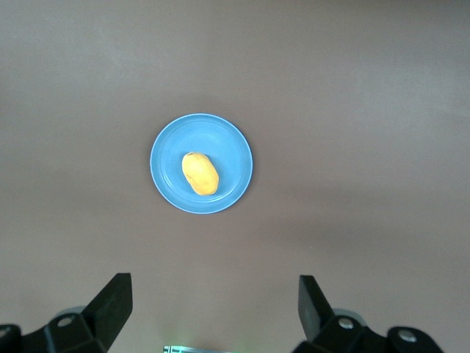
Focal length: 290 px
1. If the gripper wants to steer clear of the plate near <201, 132>, which way should it move laterally?
right
2. Determine whether the yellow potato lies to the right or left of the gripper in image coordinates.
left
3. If the gripper travels 70 centimeters the way it's pointing, do its fingertips stop short of the point level with the yellow potato?
no
4. If the gripper travels 73 centimeters the way it's pointing, do its fingertips pass the point level with the plate near <201, 132>?
yes
